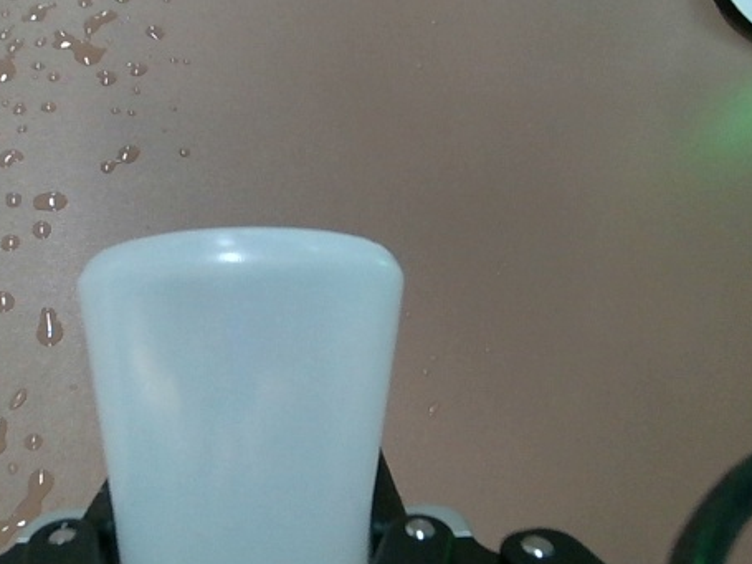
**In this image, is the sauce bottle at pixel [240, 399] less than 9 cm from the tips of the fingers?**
yes

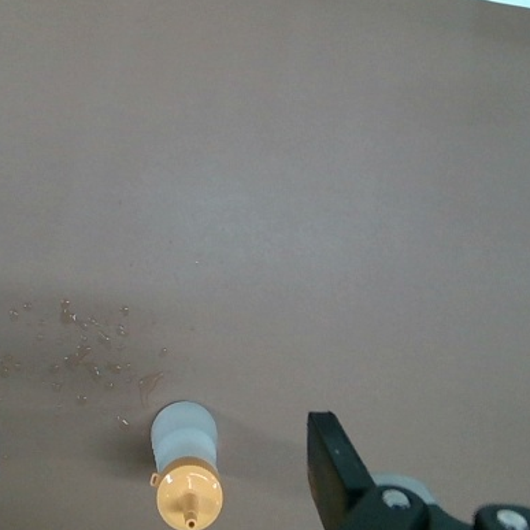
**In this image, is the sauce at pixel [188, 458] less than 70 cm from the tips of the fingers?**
yes

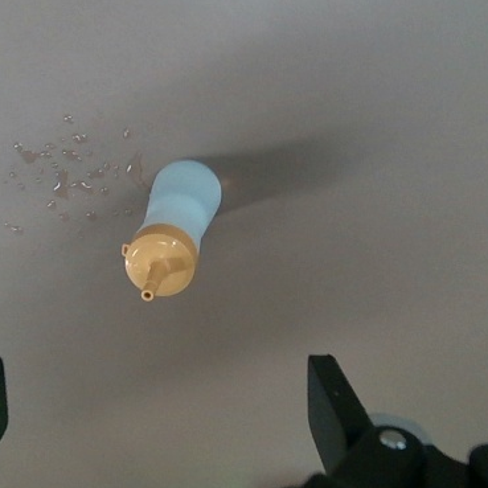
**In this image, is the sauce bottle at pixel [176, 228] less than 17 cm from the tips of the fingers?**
no

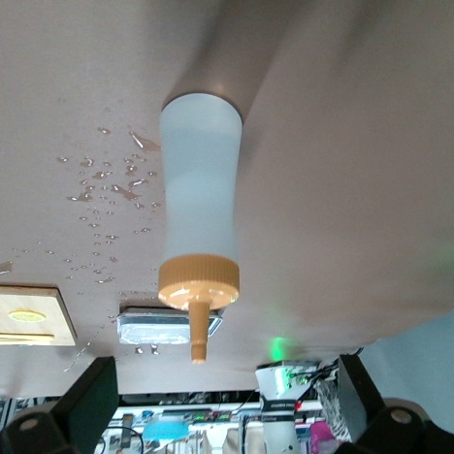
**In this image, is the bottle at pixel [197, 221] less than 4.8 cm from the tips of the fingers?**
no

